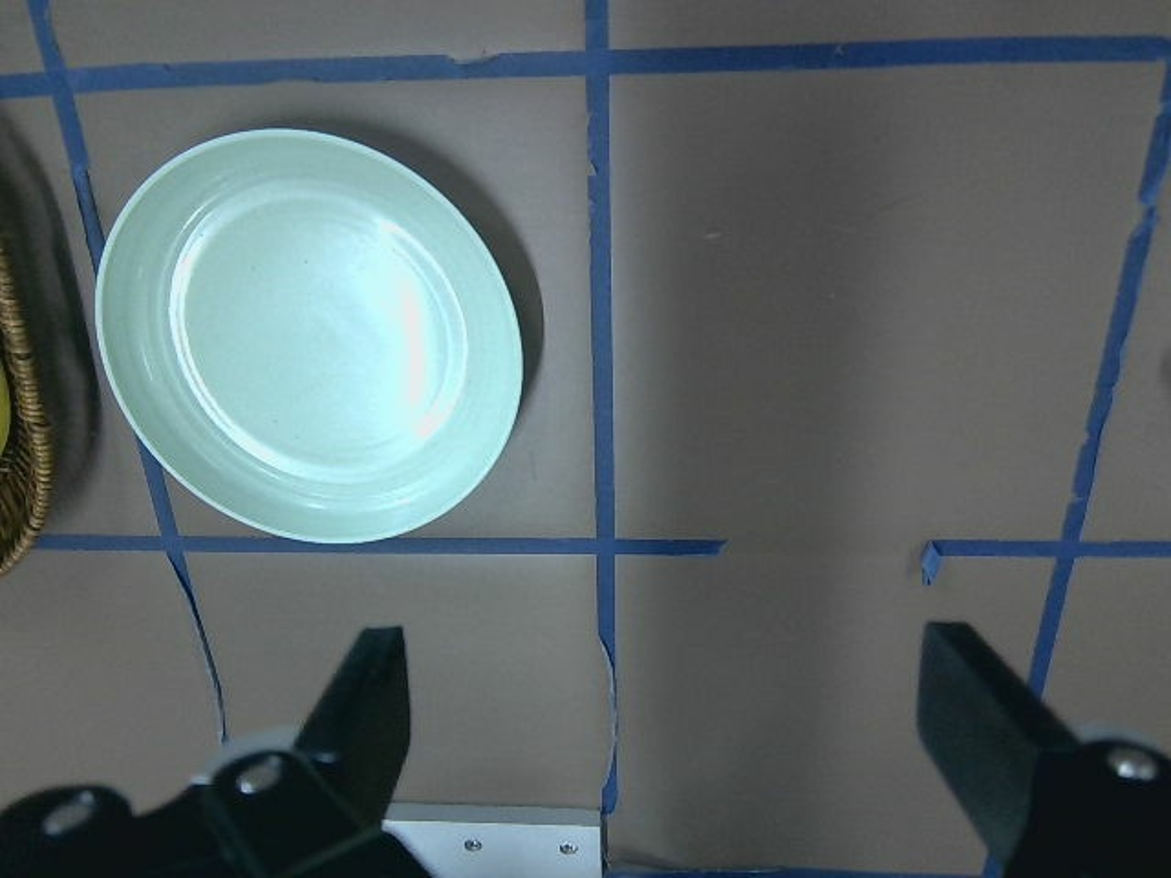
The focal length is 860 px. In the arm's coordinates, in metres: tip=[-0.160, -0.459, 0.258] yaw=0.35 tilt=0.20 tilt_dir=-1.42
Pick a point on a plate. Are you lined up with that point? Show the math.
Plate: pixel (311, 339)
Going straight down, the gripper lands at: (656, 303)
Gap right in the image ≈ -0.164 m
Gap up in the image ≈ -0.016 m
Image right, in the arm's axes = (cos(yaw), sin(yaw)) = (cos(0.35), sin(0.35)) = (0.939, 0.343)
Image up, in the arm's axes = (-sin(yaw), cos(yaw)) = (-0.343, 0.939)
Move = gap right * image right + gap up * image up = -0.164 * (0.939, 0.343) + (-0.016) * (-0.343, 0.939) = (-0.149, -0.071) m
New position = tip + move = (-0.160, -0.459) + (-0.149, -0.071) = (-0.309, -0.530) m
Distance to move = sqrt((-0.149)^2 + (-0.071)^2) = 0.165 m
Lined up (within 0.02 m)? 0.165 >= 0.02, so no
